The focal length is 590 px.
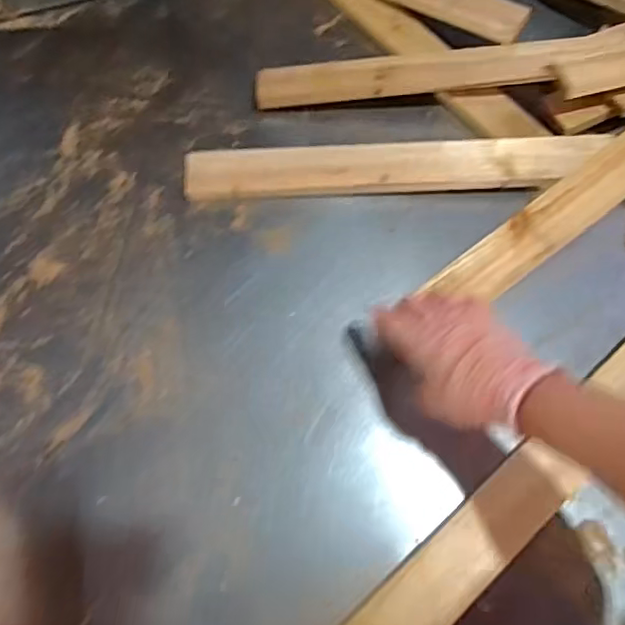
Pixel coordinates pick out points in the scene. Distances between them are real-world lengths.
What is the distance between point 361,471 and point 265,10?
675 millimetres

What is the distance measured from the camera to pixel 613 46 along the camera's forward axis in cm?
67.7

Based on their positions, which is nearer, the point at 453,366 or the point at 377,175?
the point at 453,366

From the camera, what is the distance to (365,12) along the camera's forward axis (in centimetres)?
82.1

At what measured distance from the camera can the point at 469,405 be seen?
18.59 inches

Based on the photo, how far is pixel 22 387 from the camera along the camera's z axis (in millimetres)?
649

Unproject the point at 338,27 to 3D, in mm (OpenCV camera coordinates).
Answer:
(41, -427, 820)

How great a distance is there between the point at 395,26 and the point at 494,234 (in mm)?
378

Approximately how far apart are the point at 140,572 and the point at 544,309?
0.498m

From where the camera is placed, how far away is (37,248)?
70.1 cm

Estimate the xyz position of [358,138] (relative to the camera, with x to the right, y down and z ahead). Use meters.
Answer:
(0.064, -0.236, 0.751)

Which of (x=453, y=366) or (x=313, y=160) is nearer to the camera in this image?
(x=453, y=366)

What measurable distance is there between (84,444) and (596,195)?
624 millimetres

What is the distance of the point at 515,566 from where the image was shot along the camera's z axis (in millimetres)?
573

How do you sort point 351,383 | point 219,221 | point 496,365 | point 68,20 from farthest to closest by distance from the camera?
point 68,20
point 219,221
point 351,383
point 496,365

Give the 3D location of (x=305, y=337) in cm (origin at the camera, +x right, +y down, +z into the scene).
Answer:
(-0.4, 2.1, 65.8)

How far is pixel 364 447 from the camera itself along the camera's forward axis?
616 millimetres

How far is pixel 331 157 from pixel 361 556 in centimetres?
43.1

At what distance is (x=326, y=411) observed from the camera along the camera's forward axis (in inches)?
24.86

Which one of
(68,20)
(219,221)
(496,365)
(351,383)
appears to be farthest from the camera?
(68,20)

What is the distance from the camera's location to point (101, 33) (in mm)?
822

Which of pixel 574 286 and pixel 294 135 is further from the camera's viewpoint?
pixel 294 135

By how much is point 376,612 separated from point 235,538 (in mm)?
145
